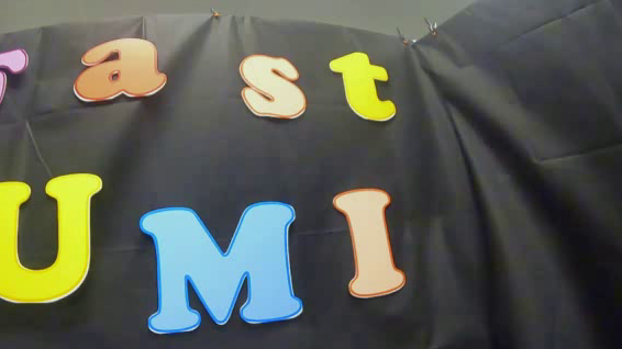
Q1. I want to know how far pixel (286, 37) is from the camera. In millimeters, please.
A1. The camera is 1052 millimeters from pixel (286, 37).

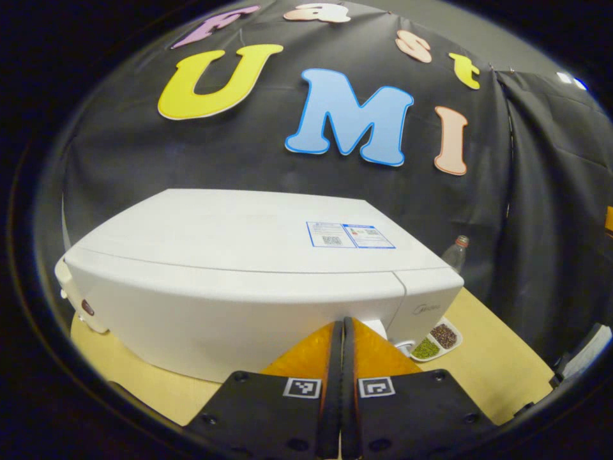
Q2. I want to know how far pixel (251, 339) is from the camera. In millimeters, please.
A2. The camera is 139 millimeters from pixel (251, 339).

